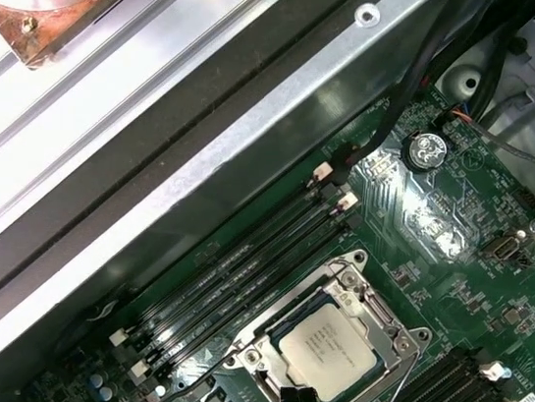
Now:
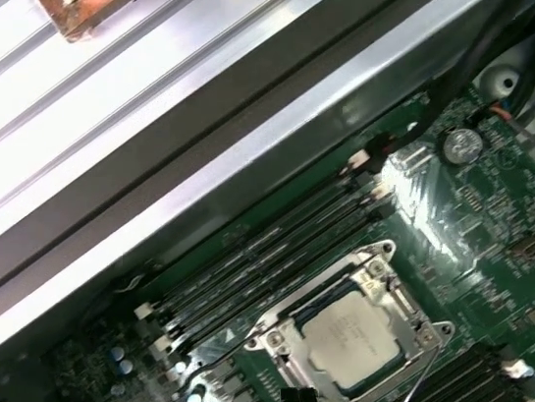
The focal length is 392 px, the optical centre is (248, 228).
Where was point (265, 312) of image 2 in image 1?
[241, 329]
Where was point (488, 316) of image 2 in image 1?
[465, 319]
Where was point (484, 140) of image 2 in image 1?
[449, 143]
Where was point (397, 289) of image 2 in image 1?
[371, 298]
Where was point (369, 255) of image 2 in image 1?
[341, 266]
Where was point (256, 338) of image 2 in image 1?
[234, 356]
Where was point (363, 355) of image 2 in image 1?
[341, 367]
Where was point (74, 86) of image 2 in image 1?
[39, 113]
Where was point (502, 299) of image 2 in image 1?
[477, 301]
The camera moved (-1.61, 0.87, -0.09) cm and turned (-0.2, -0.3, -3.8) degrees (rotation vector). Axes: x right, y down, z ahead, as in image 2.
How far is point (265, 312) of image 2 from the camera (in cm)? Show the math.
Match in image 1: (241, 329)
Lens distortion: small
Without the rotation = (241, 329) rotated by (0.2, 0.3, 3.8) degrees = (236, 327)
Shift in x = 236 - 265 = -29 px
Pixels from centre = 236 - 248 = -12 px
Depth = (focal length · move right - pixels from centre · move ahead) / shift = (392 · (-1.61) - (-12) · (-0.09)) / (-29) = (-631.12 - 1.08) / (-29) = -632.2 / (-29) = 21.8 cm
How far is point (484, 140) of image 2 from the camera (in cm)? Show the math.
Match in image 1: (449, 143)
Lens distortion: small
Without the rotation = (449, 143) rotated by (0.2, 0.3, 3.8) degrees = (457, 155)
Shift in x = 457 - 484 = -27 px
Pixels from centre = 457 - 248 = 209 px
Depth = (focal length · move right - pixels from centre · move ahead) / shift = (392 · (-1.61) - 209 · (-0.09)) / (-27) = (-631.12 - (-18.81)) / (-27) = -612.31 / (-27) = 22.7 cm
